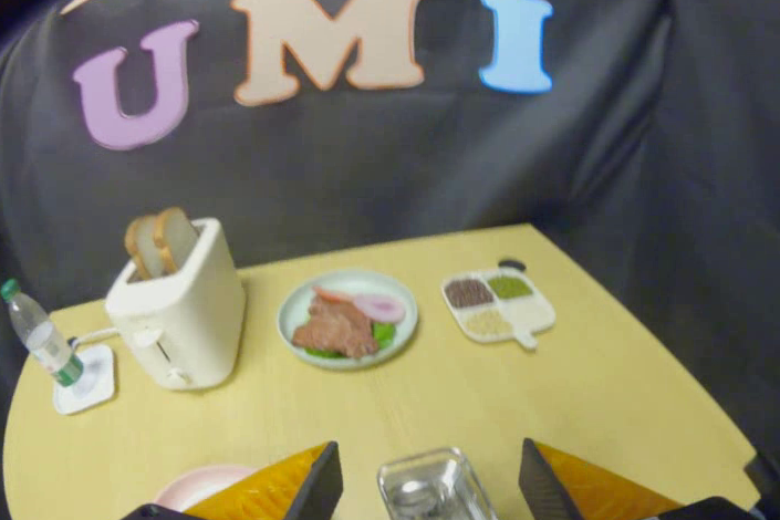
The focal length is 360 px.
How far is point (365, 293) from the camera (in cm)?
58.5
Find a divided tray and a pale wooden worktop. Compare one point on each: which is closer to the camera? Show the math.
Divided tray: pixel (498, 307), depth ≈ 58.1 cm
Pale wooden worktop: pixel (495, 395), depth ≈ 45.0 cm
Depths: 45.0 < 58.1
Answer: pale wooden worktop
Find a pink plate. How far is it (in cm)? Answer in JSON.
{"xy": [207, 486], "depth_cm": 27.8}
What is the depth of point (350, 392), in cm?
43.5
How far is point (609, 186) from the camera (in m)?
0.831
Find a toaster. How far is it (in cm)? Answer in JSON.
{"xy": [179, 312], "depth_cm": 31.7}
